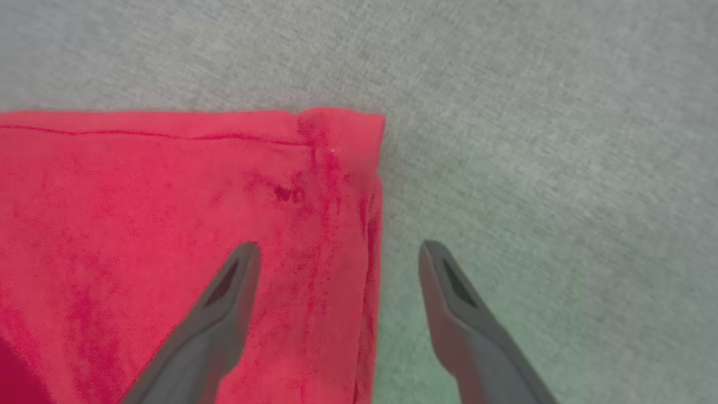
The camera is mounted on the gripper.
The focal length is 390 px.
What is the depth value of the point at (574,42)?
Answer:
150 mm, roughly.
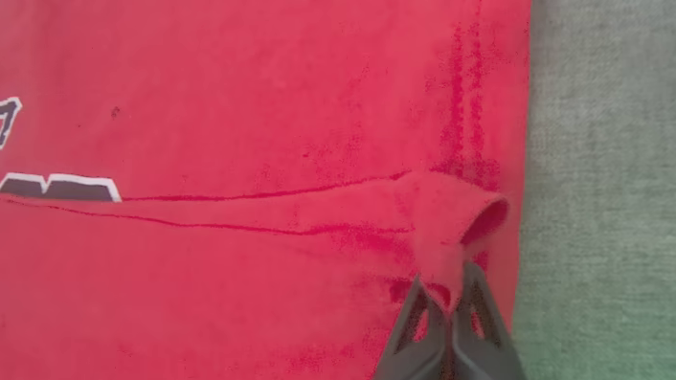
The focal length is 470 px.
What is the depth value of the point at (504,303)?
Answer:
114 mm, roughly.
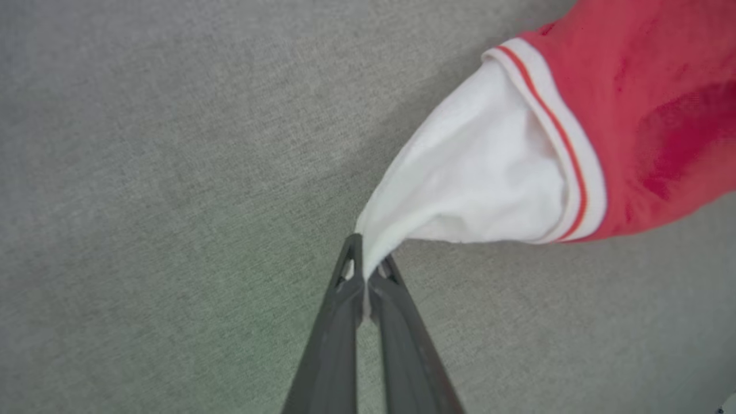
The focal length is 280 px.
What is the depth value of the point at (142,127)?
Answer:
147 mm, roughly.
